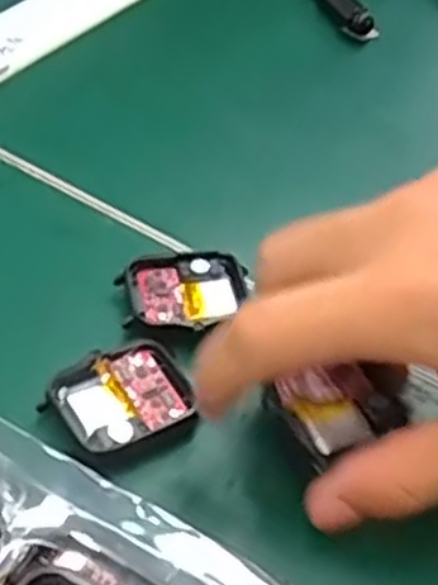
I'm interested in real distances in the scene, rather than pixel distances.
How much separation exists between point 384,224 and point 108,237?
14.7cm

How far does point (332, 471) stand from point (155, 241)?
0.138 m

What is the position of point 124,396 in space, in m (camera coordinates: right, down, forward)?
(-0.031, 0.034, 0.289)

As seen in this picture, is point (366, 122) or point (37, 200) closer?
point (37, 200)

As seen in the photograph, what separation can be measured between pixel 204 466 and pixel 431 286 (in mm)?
101

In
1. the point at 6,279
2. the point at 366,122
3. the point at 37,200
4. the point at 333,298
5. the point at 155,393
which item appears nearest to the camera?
the point at 333,298

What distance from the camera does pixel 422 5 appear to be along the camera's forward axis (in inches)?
20.52

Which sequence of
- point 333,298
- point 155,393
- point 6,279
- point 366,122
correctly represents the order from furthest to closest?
point 366,122 > point 6,279 > point 155,393 > point 333,298

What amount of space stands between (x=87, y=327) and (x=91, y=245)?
42 mm

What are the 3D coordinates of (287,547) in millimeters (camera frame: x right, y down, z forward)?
(21, 77, 263)

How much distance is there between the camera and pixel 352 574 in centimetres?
26.1

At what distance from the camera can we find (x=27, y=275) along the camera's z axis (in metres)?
0.337

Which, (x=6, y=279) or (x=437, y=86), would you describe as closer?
(x=6, y=279)

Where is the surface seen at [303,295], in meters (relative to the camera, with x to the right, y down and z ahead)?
(0.022, 0.001, 0.228)

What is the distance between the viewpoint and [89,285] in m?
0.337

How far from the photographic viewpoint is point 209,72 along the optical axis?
0.459 m

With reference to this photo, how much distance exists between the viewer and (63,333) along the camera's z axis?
0.320 meters

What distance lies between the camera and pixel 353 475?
24.7cm

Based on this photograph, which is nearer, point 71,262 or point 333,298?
point 333,298

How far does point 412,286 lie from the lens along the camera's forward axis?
0.719ft

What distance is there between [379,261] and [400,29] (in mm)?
305

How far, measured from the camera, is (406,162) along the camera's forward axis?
44.8 centimetres

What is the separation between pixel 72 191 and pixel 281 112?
0.437ft
